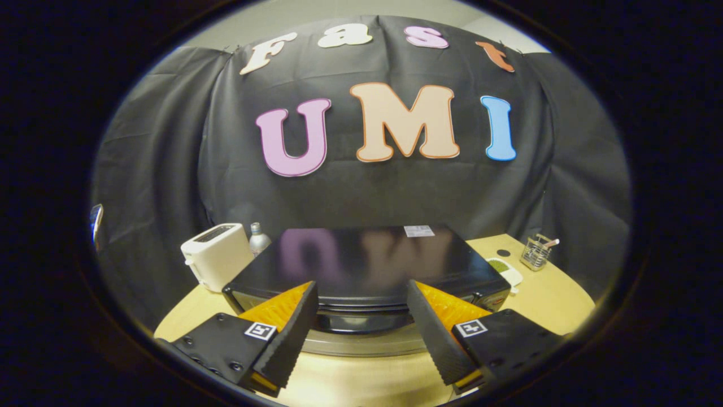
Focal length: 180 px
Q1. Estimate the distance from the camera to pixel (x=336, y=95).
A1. About 51.1 cm

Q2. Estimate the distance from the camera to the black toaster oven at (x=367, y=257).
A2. About 22.6 cm

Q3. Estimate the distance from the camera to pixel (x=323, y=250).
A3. About 24.6 cm

